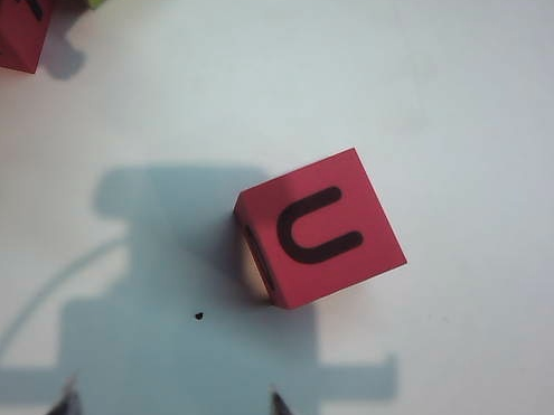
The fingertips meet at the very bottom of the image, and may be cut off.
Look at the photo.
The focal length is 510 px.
- Work out how far the gripper fingertips are from the red block at (319, 235). Roughly is fine.
- Estimated at 115 millimeters.
